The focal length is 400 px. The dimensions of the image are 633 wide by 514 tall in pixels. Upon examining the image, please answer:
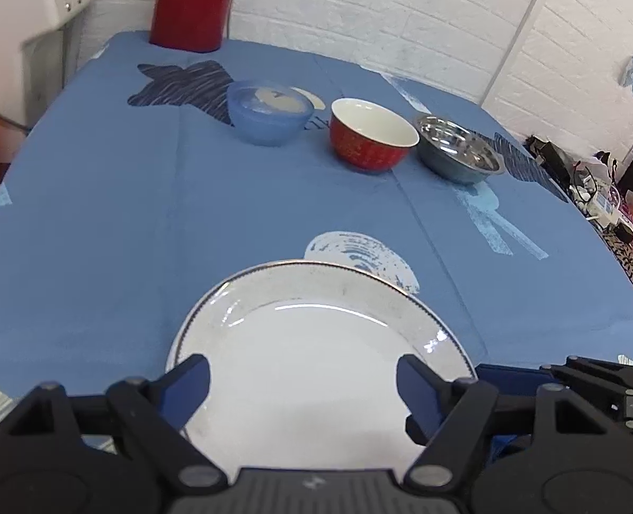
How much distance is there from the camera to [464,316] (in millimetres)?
337

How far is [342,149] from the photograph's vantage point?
434 mm

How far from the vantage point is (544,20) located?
0.772 meters

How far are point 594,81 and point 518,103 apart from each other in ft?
1.064

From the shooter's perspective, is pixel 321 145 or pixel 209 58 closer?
pixel 321 145

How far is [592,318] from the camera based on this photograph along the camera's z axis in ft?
1.345

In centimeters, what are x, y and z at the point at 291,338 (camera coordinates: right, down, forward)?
(-1.6, 5.1, 24.4)

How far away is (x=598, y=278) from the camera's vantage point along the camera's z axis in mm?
489

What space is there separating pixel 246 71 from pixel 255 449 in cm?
57.6

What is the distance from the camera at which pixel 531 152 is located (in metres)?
1.083

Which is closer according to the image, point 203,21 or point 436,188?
point 436,188

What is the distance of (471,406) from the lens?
3.31 inches

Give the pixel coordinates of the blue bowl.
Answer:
[270,113]

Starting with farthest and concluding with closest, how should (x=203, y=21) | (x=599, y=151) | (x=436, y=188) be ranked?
1. (x=599, y=151)
2. (x=203, y=21)
3. (x=436, y=188)

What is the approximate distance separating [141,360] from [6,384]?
0.305ft

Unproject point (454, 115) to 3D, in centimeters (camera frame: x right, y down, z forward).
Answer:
(29.2, -30.1, 76.7)

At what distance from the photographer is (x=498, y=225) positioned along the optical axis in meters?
0.480

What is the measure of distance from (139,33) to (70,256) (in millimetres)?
600
